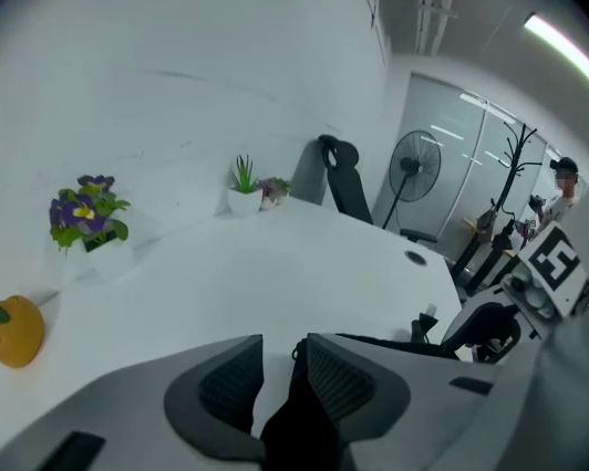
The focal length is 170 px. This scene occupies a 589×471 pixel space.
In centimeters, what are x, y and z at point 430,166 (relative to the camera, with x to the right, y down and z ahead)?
(155.2, -82.7, 160.3)

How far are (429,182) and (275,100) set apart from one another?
2115mm

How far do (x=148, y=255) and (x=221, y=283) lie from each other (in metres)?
0.162

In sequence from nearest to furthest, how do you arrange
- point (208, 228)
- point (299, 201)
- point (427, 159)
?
1. point (208, 228)
2. point (299, 201)
3. point (427, 159)

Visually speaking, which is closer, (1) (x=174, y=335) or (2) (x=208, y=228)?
(1) (x=174, y=335)

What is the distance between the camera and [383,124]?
1.997m

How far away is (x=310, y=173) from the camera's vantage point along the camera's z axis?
79.9 centimetres

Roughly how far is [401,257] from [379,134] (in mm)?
2421

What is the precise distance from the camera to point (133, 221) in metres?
0.231

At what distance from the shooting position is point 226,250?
0.297 metres

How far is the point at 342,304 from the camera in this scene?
23.3cm

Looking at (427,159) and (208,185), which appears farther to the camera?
(427,159)

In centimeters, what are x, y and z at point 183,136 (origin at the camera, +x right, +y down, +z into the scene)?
(-20.7, -19.5, 26.2)

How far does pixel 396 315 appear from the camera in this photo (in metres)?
0.226

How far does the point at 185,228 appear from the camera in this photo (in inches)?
13.28

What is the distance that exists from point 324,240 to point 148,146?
400mm

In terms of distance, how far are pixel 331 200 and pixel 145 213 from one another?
3.708ft

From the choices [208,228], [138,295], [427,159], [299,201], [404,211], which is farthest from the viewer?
[404,211]

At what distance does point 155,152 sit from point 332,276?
38.5 centimetres

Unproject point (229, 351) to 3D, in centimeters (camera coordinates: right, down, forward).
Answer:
(-3.4, 6.1, 7.3)

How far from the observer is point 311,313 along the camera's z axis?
0.694 feet

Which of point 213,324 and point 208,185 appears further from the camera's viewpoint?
point 208,185

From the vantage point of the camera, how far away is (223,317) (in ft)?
0.596
